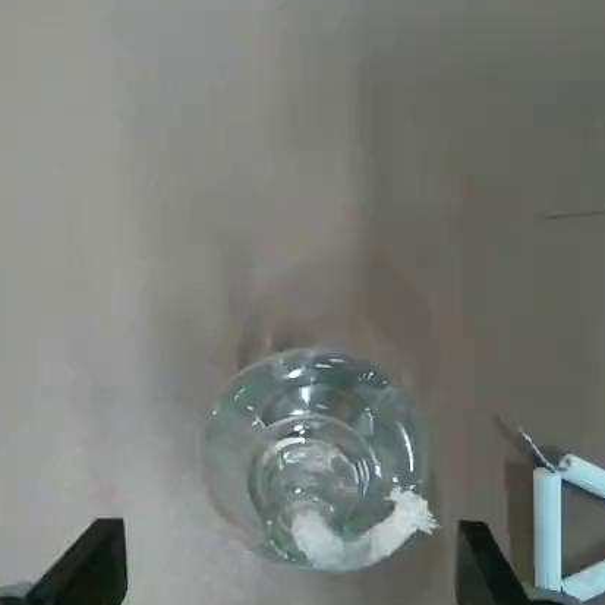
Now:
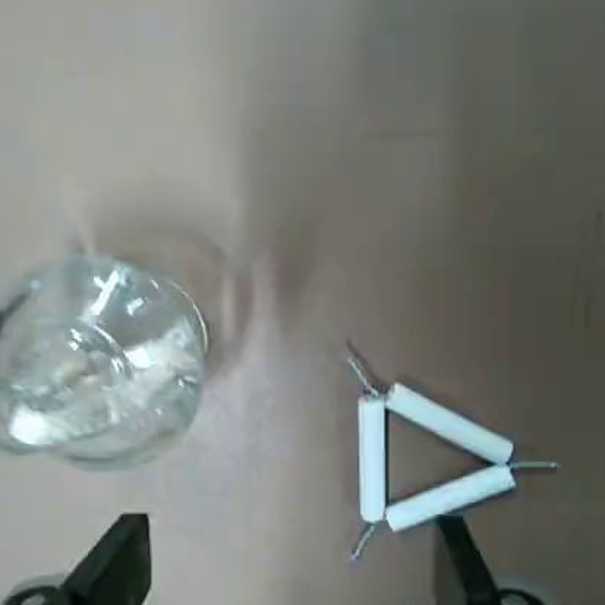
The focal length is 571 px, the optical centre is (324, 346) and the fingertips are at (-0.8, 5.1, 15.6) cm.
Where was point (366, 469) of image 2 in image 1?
[542, 540]
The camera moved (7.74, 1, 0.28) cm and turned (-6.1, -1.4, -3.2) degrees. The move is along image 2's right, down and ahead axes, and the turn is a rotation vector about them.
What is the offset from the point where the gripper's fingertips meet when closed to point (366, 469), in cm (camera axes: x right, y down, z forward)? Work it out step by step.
Same point in image 1: (542, 540)
Lens distortion: small
Without the rotation = (542, 540) rotated by (6.1, 1.4, 3.2) degrees = (542, 488)
Shift in x = 542 − 366 = 176 px
Pixels from centre = 542 − 324 = 218 px
Depth = (focal length × move right − pixels from centre × move ahead) ÷ shift = (571 × 7.74 − 218 × 0.28) ÷ 176 = (4419.54 − 61.04) ÷ 176 = 4358.5 ÷ 176 = 24.8 cm
Right of the camera = (x − centre x) × depth ÷ focal length = (366 − 324) × 24.8 ÷ 571 = 1.8 cm
Down from the camera = (y − centre y) × depth ÷ focal length = (469 − 346) × 24.8 ÷ 571 = 5.3 cm
Offset = (right, down, depth) − fingertips = (1.8, 5.3, 24.8) − (-0.8, 5.1, 15.6) = (2.6, 0.2, 9.2) cm
Is that point where the fingertips would close? no
